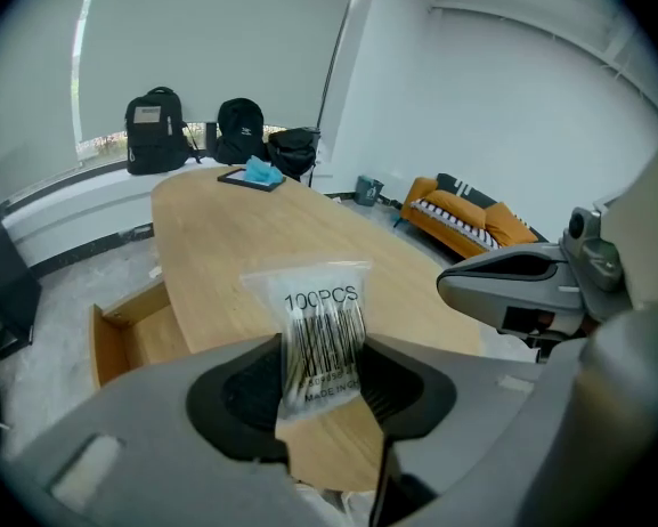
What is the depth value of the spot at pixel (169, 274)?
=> Seen from the camera, the spot at pixel (169, 274) lies at a depth of 0.205 m.
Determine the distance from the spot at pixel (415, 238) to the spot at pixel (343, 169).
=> Measured point to point, the spot at pixel (415, 238) and the spot at pixel (343, 169) are 1.007 m apart.
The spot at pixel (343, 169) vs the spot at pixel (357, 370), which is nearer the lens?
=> Between the spot at pixel (343, 169) and the spot at pixel (357, 370), the one that comes first in depth is the spot at pixel (357, 370).
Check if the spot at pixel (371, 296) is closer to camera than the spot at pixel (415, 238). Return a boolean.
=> true
